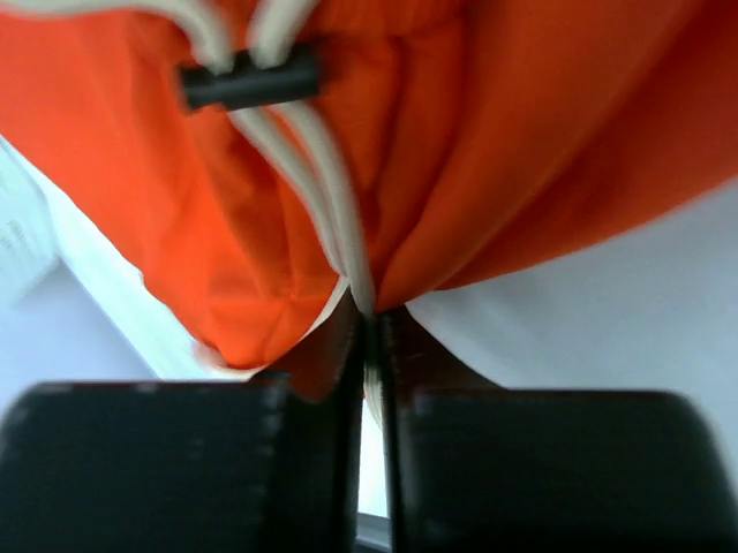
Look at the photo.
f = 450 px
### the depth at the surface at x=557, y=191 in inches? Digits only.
5.1

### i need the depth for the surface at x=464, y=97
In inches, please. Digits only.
5.0

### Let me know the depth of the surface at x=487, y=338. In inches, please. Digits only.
6.3

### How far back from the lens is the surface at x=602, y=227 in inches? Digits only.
4.9

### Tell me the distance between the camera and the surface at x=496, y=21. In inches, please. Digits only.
4.4

